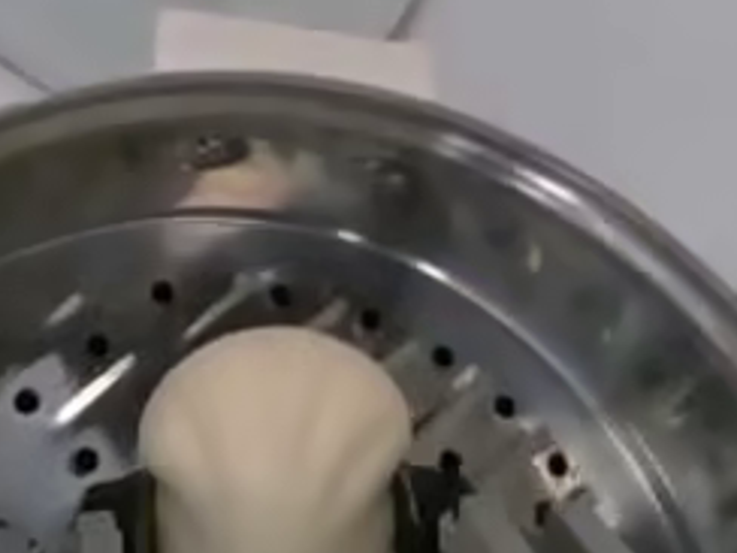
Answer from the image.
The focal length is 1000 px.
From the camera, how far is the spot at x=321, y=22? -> 48.4 centimeters
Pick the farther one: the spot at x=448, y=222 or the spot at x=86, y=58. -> the spot at x=86, y=58
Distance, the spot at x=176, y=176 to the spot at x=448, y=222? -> 6.9 centimeters
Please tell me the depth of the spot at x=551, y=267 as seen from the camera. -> 25.5 centimeters
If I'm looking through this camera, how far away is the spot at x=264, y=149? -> 24.0 centimeters
